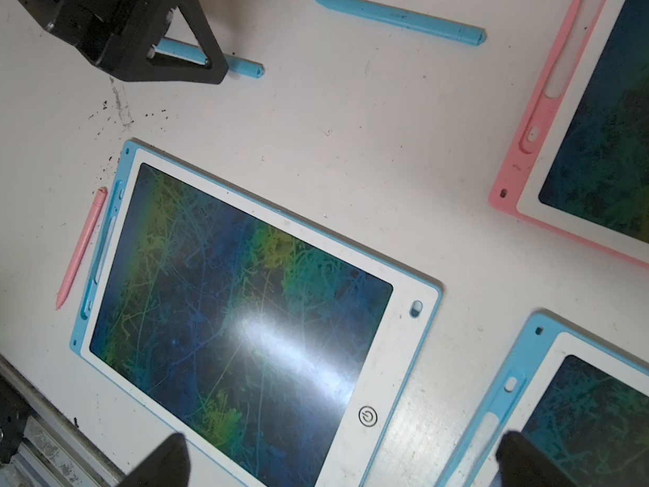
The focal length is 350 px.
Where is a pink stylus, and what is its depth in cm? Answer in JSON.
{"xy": [101, 193], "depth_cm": 31.8}
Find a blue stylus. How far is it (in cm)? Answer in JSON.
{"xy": [420, 22], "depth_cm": 22.6}
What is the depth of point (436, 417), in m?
0.23
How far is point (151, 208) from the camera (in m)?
0.30
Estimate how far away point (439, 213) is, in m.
0.22
